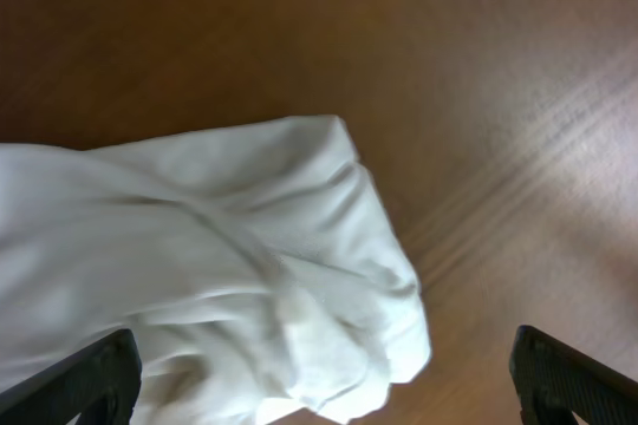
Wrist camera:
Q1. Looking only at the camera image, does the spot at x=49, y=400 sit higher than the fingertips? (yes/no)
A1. No.

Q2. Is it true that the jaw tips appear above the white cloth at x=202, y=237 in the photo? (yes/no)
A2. No.

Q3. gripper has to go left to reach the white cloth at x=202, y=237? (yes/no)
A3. Yes.

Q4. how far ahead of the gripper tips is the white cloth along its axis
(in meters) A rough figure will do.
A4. 0.09

